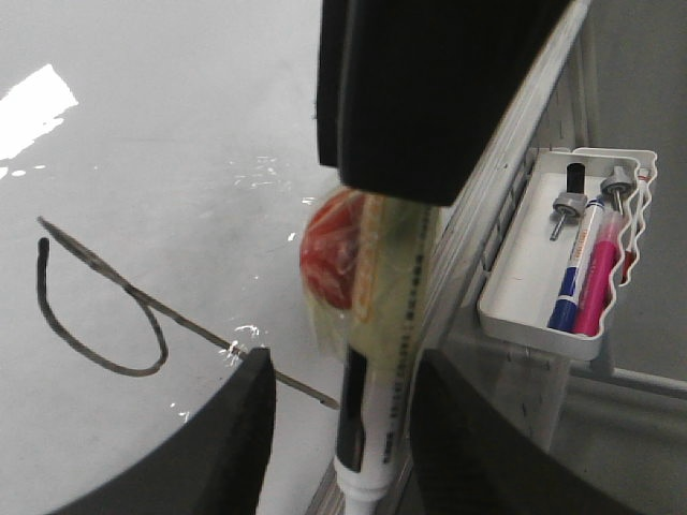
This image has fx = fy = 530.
The white tray near (515, 302) or the marker near (370, 430): which one is nearer the camera?
[A] the white tray [B] the marker
-> [B]
How much distance separates the camera from the surface at (359, 338)?
[A] 19.9 centimeters [B] 6.2 centimeters [C] 35.7 centimeters [D] 11.1 centimeters
-> [D]
Say how far the marker near (370, 430) is from the white tray near (515, 302).
[A] 33.3 centimeters [B] 23.7 centimeters
-> [A]
Is the gap between the camera and the surface at (364, 116) smaller than 6.2 centimeters?
[A] No [B] Yes
-> [A]
